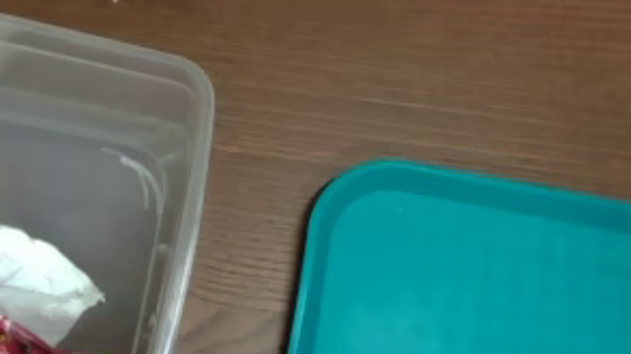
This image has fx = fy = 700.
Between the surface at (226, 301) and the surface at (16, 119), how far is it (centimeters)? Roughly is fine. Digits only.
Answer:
15
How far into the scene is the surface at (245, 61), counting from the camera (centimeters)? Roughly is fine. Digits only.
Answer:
42
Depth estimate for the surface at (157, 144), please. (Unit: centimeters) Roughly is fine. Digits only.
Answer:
38
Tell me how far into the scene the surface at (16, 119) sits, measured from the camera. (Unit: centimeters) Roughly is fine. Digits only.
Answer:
37
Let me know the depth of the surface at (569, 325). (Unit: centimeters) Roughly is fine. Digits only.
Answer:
40
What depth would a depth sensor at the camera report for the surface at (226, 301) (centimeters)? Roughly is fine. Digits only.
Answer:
37
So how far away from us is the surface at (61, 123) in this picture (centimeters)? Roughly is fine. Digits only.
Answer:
37
